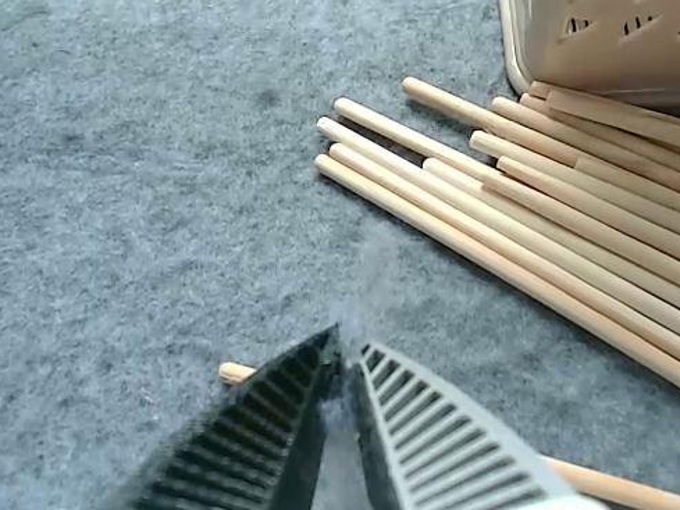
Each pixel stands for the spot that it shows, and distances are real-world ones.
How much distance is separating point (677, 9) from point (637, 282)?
72 mm

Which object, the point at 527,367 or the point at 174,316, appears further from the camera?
the point at 174,316

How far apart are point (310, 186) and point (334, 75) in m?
0.044

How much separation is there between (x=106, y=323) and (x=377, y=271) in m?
0.081

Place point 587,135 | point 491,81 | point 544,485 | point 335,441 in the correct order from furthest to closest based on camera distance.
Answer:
point 491,81 > point 587,135 > point 335,441 > point 544,485

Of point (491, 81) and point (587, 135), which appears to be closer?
point (587, 135)

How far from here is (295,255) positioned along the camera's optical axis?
0.189 metres

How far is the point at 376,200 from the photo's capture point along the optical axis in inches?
7.44

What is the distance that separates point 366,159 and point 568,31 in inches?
2.68

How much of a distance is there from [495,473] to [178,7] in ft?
0.692

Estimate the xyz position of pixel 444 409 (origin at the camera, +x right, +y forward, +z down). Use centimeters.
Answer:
(1.7, 10.3, 2.5)

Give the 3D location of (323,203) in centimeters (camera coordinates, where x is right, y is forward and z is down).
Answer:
(-0.5, 19.5, -1.6)

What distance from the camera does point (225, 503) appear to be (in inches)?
3.35

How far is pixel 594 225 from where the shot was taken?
0.561ft

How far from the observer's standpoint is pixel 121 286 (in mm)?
193

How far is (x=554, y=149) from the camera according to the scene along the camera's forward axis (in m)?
0.184

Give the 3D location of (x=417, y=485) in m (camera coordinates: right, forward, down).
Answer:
(0.011, 0.088, 0.032)

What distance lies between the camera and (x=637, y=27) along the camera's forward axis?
0.166 metres

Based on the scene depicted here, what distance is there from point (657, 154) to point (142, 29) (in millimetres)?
183

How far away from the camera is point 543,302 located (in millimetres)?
170

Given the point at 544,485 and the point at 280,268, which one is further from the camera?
the point at 280,268

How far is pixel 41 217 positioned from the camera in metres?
0.207

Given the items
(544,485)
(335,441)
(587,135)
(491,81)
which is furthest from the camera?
(491,81)
